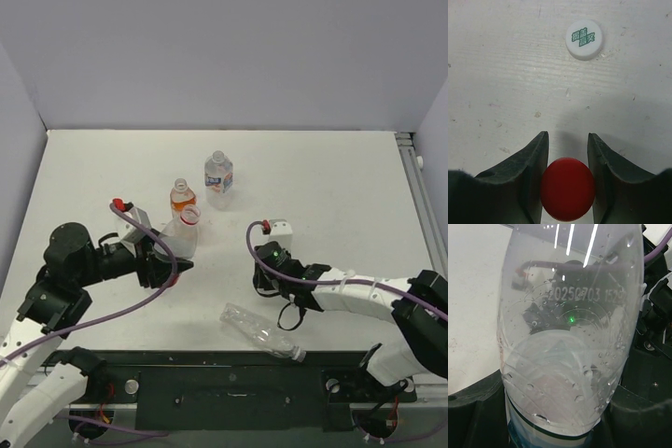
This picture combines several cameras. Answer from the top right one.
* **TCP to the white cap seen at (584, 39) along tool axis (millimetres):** 60
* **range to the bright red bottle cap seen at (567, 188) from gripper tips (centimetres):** 5
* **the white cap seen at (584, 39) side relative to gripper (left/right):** right
